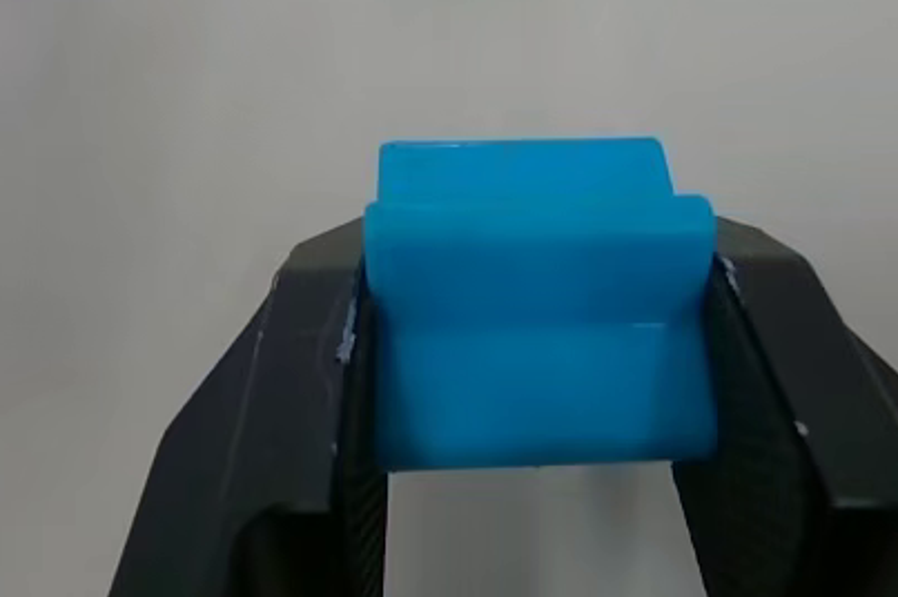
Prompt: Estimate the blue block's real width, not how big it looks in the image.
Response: approximately 1.1 inches

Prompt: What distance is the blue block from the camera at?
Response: approximately 3.0 inches

